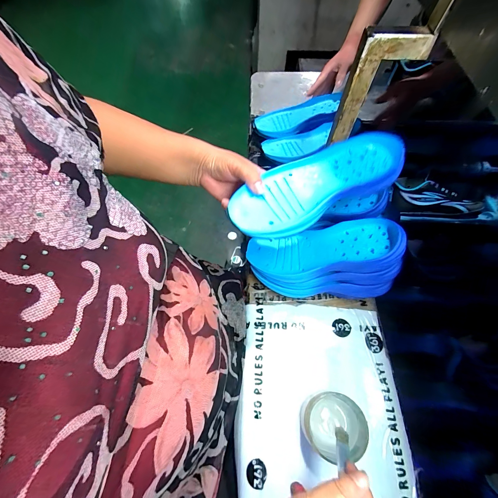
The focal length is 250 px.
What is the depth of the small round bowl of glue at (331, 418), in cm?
36.4
